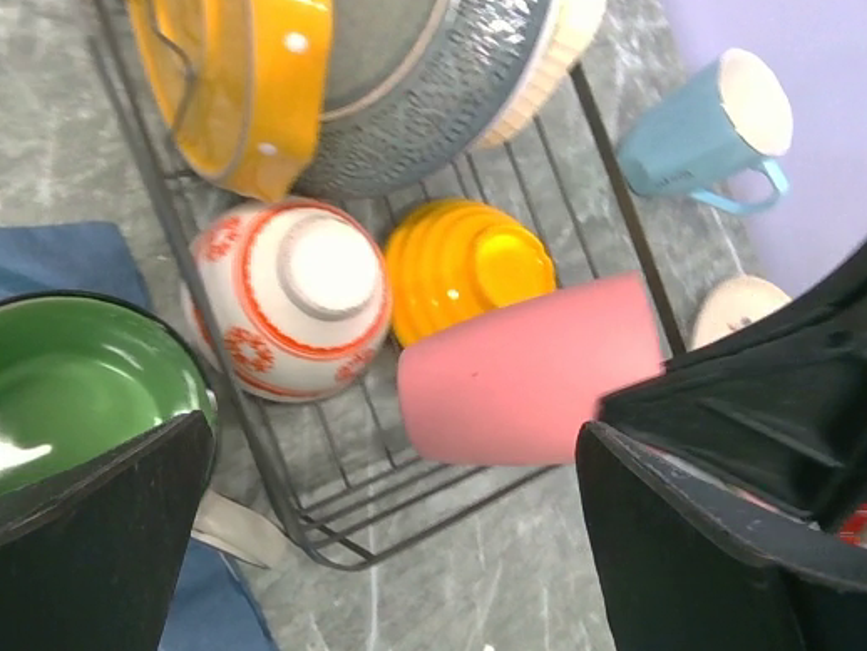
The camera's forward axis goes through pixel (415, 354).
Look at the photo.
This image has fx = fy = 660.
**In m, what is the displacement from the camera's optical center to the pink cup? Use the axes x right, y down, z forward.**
(0.034, 0.013, 0.260)

